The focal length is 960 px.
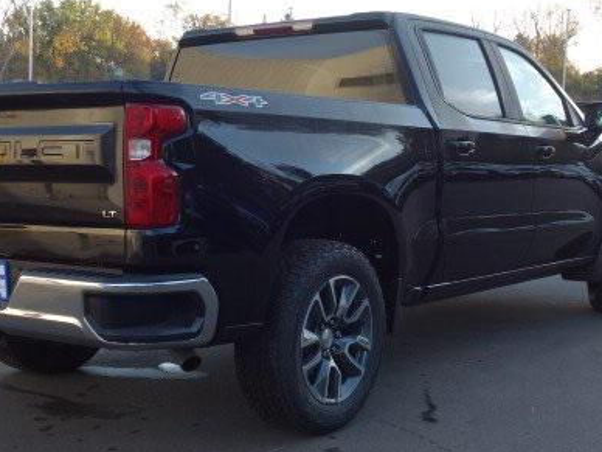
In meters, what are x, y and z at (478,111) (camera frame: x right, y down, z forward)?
(0.98, -0.64, 5.36)

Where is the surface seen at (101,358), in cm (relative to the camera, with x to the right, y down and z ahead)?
(-116, 77, 556)

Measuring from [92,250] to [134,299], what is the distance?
0.92 ft

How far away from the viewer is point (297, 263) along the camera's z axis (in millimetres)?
4048

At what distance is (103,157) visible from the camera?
138 inches

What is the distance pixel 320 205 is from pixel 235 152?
735mm

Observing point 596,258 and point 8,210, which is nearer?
point 8,210

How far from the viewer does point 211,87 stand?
12.2 ft

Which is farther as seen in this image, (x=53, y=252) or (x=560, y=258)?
(x=560, y=258)

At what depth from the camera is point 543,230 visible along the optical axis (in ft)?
19.2

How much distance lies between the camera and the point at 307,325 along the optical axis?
4152 millimetres

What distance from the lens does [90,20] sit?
63.1 metres

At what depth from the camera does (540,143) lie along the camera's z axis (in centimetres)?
578

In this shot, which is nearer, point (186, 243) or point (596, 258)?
point (186, 243)

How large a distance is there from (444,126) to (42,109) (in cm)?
215

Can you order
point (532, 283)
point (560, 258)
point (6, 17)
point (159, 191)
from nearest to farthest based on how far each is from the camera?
1. point (159, 191)
2. point (560, 258)
3. point (532, 283)
4. point (6, 17)

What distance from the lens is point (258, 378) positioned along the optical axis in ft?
13.1

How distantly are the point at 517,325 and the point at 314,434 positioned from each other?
2822 mm

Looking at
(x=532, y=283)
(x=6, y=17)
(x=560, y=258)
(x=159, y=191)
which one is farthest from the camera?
(x=6, y=17)

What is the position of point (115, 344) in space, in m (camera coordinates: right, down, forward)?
(-0.67, 0.42, 3.44)

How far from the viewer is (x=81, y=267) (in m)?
3.62

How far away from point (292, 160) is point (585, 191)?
2959mm

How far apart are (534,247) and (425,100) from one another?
140cm
